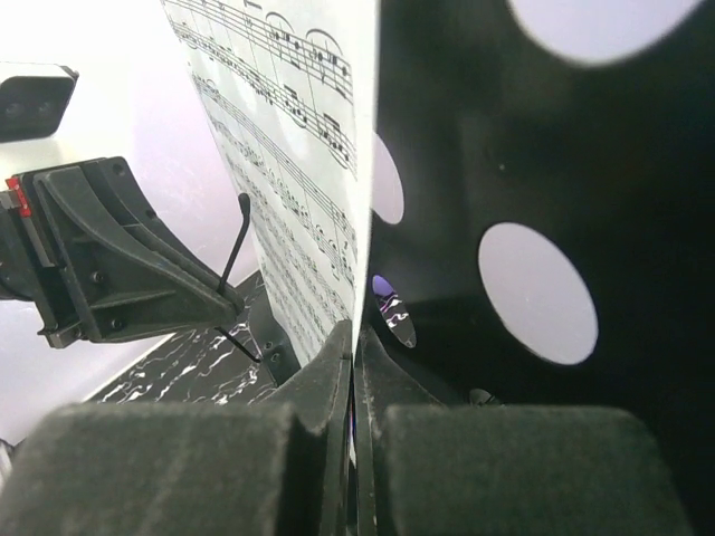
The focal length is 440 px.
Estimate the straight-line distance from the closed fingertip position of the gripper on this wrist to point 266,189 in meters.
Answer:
0.076

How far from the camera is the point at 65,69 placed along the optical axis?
233mm

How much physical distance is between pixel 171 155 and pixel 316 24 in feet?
2.896

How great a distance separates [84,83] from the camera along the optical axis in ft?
2.342

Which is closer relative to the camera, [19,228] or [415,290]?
[415,290]

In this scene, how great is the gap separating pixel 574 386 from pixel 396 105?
1.97 inches

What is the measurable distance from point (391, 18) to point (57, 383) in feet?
3.425

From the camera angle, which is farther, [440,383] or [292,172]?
[292,172]

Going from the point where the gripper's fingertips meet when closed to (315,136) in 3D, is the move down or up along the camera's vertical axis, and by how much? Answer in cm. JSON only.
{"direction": "up", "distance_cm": 5.4}

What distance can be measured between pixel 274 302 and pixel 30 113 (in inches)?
6.59

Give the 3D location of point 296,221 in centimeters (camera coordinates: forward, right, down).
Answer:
(16.3, -2.3, -1.9)

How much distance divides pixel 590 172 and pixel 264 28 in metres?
0.096

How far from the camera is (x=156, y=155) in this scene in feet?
2.778

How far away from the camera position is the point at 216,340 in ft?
3.064

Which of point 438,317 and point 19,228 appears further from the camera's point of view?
point 19,228

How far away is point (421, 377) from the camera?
0.122 m

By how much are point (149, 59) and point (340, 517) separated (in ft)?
2.946

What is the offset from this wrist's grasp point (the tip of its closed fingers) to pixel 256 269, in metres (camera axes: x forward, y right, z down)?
(0.947, -0.253, -0.027)

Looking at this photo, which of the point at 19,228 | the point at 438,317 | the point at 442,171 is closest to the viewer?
the point at 442,171

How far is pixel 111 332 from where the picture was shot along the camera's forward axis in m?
0.249

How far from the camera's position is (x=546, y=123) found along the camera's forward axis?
4.5 centimetres

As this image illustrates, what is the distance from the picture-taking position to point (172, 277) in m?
0.239

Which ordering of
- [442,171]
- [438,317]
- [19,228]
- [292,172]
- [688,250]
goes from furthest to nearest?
[19,228] → [292,172] → [438,317] → [442,171] → [688,250]

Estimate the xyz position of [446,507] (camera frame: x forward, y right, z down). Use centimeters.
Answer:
(2.9, 0.6, 1.6)

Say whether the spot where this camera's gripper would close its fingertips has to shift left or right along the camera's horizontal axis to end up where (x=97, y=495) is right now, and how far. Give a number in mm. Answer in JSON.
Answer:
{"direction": "left", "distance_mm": 16}

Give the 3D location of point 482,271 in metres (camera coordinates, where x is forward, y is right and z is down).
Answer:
(0.069, 0.020, 0.000)

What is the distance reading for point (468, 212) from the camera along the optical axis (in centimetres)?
6.5
